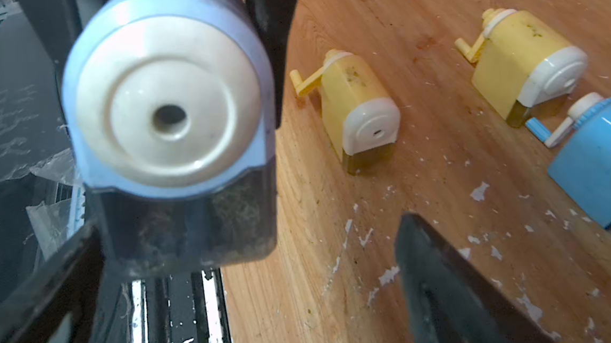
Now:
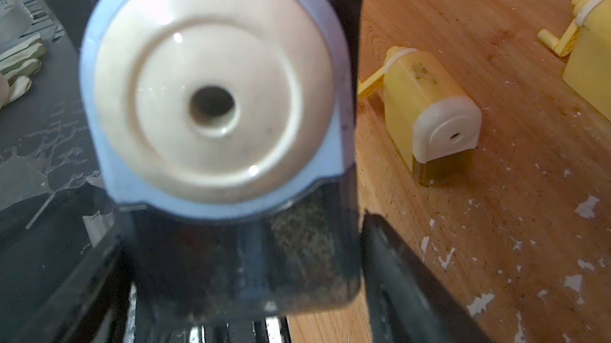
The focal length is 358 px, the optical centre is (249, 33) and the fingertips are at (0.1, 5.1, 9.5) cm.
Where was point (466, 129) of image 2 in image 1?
[386, 127]
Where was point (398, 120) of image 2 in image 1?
[331, 116]
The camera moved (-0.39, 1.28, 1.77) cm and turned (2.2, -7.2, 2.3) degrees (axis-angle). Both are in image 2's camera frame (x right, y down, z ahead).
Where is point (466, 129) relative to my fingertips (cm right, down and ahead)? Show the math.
Match in image 1: (386, 127)
Lens distortion: small
Without the rotation = (386, 127) rotated by (-2.2, 7.2, -2.3) degrees = (447, 141)
Disparity in x = 447 - 466 = -19 px
Pixels from centre = 447 - 249 = 198 px
Depth = (focal length · move right - pixels from centre · move ahead) / disparity = (358 · (-0.39) - 198 · 1.77) / (-19) = (-139.62 - 350.46) / (-19) = -490.08 / (-19) = 25.8 cm
Right of the camera ≈ 15.7 cm
Down from the camera ≈ 6.5 cm
From the fingertips = (right, down, depth) - fingertips = (15.7, 6.5, 25.8) - (0.1, 5.1, 9.5) = (15.6, 1.4, 16.3) cm
Would the fingertips close on that exact spot? no
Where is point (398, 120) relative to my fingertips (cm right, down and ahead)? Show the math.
Match in image 1: (331, 116)
Lens distortion: small
Without the rotation = (331, 116) rotated by (-2.2, 7.2, -2.3) degrees = (385, 130)
Disparity in x = 385 - 398 = -13 px
Pixels from centre = 385 - 249 = 136 px
Depth = (focal length · move right - pixels from centre · move ahead) / disparity = (358 · (-0.39) - 136 · 1.77) / (-13) = (-139.62 - 240.72) / (-13) = -380.34 / (-13) = 29.3 cm
Right of the camera ≈ 12.2 cm
Down from the camera ≈ 6.7 cm
From the fingertips = (right, down, depth) - fingertips = (12.2, 6.7, 29.3) - (0.1, 5.1, 9.5) = (12.1, 1.6, 19.8) cm
Would the fingertips close on that exact spot? no
